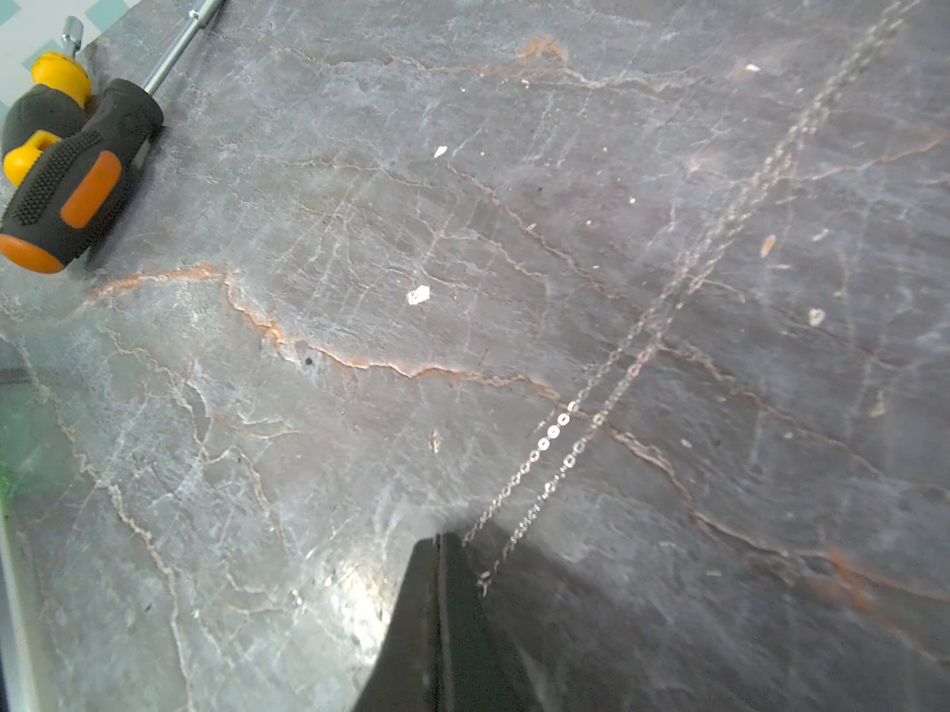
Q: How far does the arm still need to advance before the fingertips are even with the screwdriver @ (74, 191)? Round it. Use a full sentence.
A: The axial distance from the jaws to the screwdriver @ (74, 191) is 12 centimetres.
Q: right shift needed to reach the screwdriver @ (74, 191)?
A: nope
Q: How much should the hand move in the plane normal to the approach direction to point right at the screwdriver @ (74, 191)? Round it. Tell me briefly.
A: Move 16 centimetres left and 7 centimetres up.
